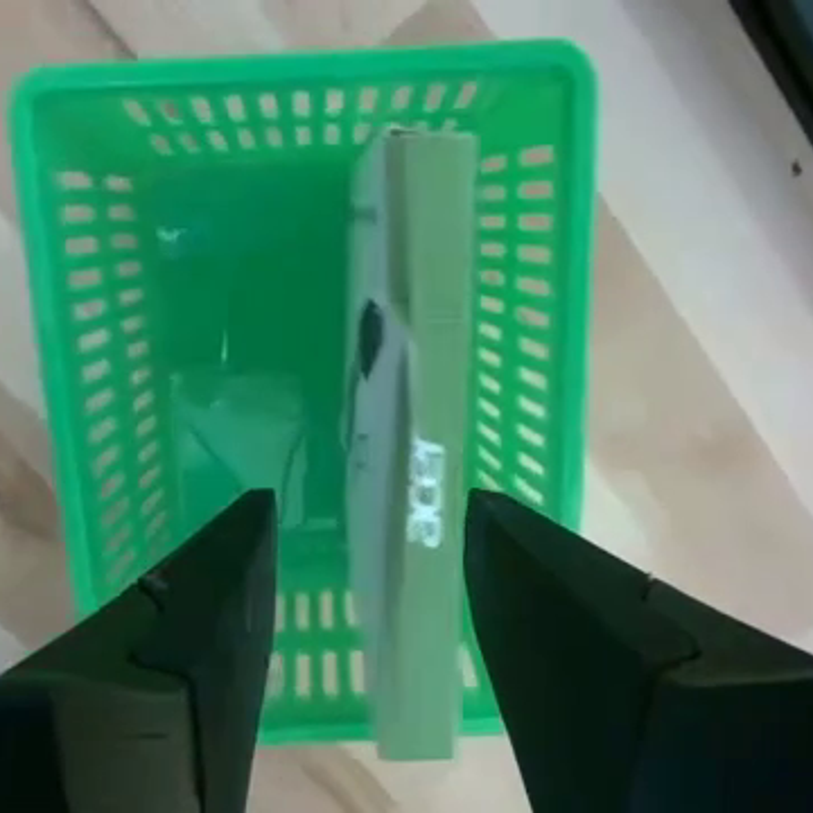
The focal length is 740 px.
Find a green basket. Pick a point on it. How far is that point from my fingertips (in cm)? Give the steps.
Where the fingertips would meet: pixel (384, 530), depth: about 10.9 cm
Green basket: pixel (186, 156), depth: about 18.7 cm
Ahead = object depth - fingertip depth = 18.7 - 10.9 = 7.8 cm
Right of the fingertips: about -4.3 cm
Down from the fingertips: about -8.1 cm
Total distance = sqrt(ahead^2 + right^2 + down^2) = sqrt(7.8^2 + (-4.3)^2 + (-8.1)^2) = 12.0 cm
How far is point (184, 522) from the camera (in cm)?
22.0
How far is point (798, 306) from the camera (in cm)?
20.7
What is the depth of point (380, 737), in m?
0.142
